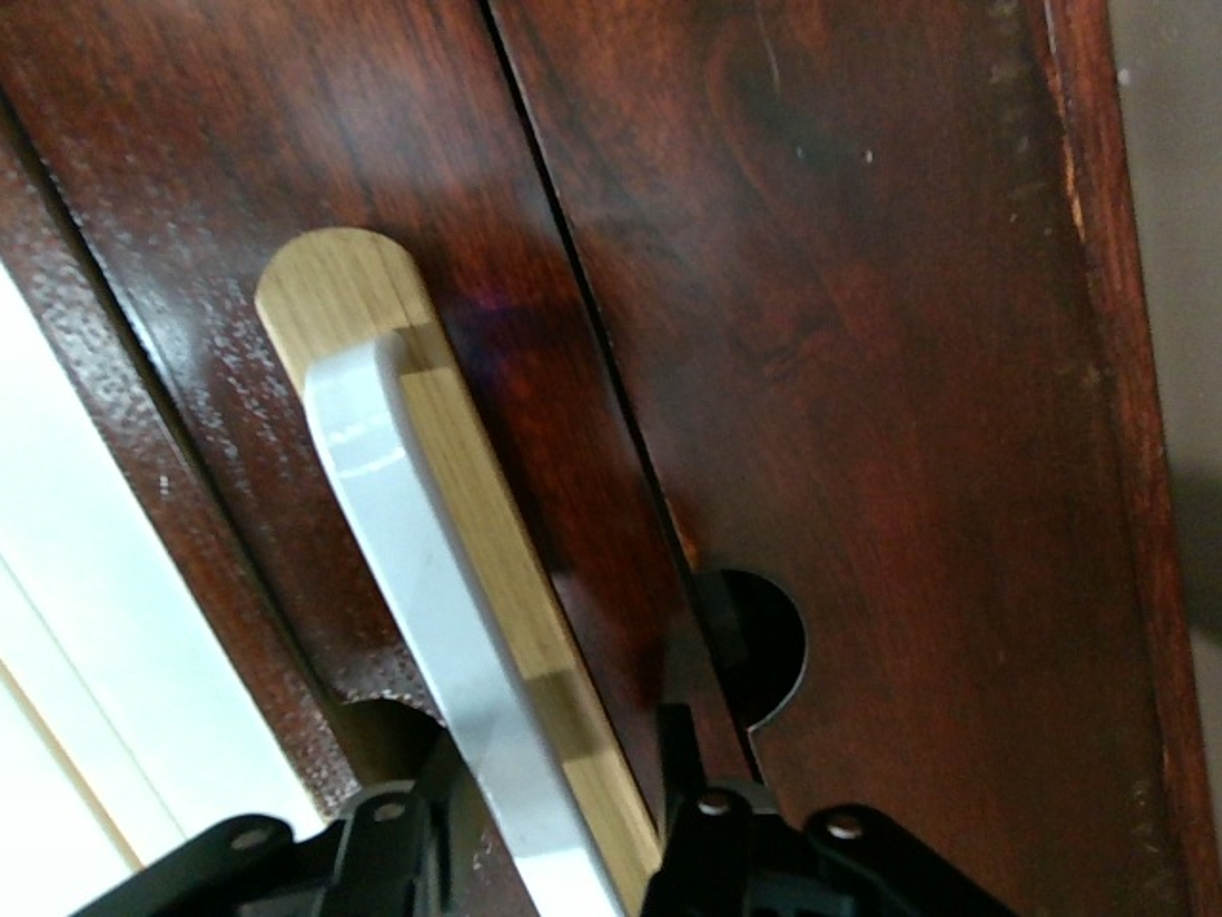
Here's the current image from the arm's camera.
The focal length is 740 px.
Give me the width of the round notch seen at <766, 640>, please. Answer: Something like 2.2 cm.
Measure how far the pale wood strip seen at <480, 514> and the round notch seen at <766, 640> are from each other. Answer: About 7.1 cm apart.
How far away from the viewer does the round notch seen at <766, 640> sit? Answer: 16.7 cm from the camera.
